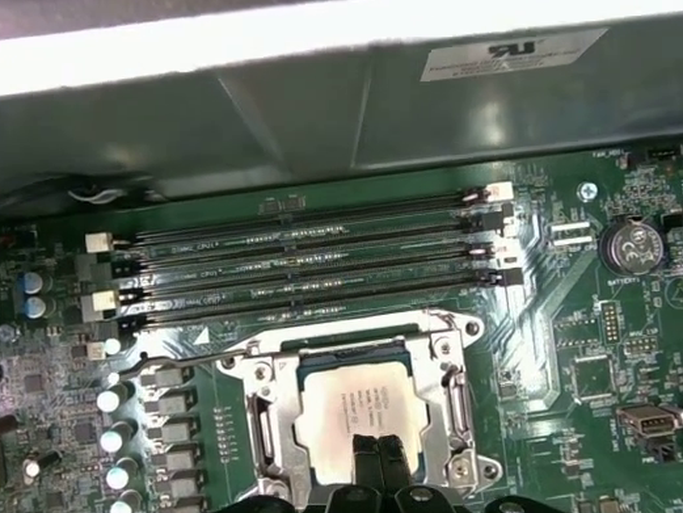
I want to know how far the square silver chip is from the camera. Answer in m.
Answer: 0.191
